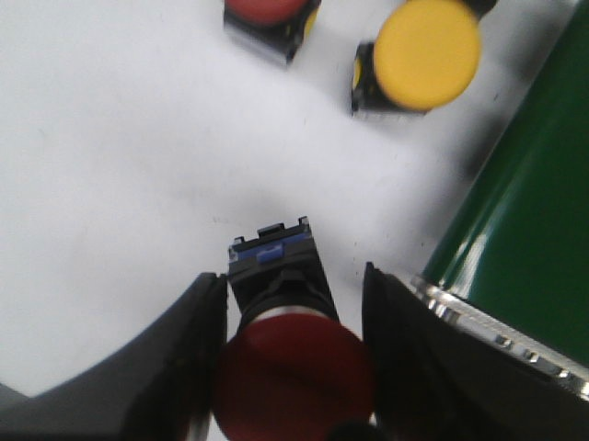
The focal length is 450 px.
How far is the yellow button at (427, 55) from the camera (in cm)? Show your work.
Actual size ≈ 3.9 cm
Edge pixels: (374, 55), (479, 55)
Size in the image = 479 − 374 = 105 px
Depth = focal length × actual size ÷ size in the image = 450 × 3.9 ÷ 105 = 16.7 cm
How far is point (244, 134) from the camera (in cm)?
24.2
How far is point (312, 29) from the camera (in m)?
0.237
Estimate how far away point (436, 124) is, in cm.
24.3
